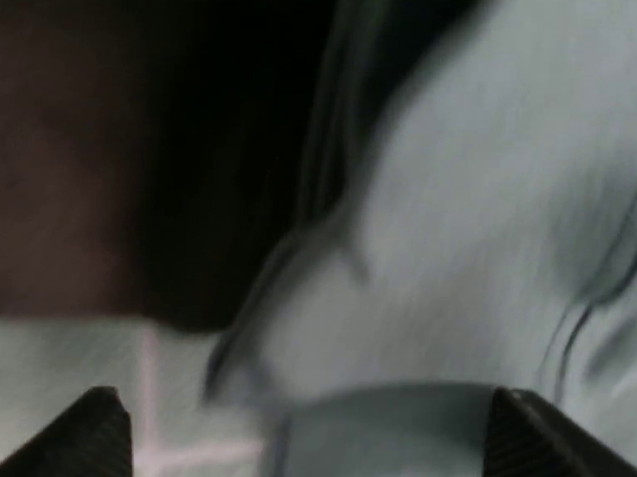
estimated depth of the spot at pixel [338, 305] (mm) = 115
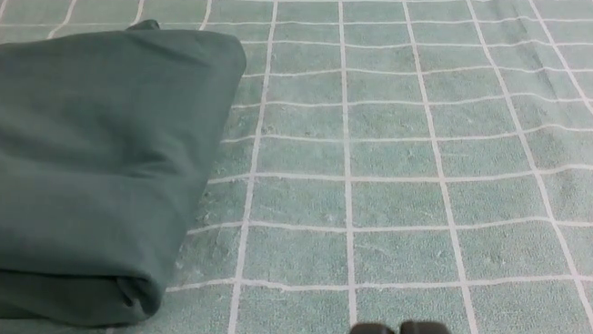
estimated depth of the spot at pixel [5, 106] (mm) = 412
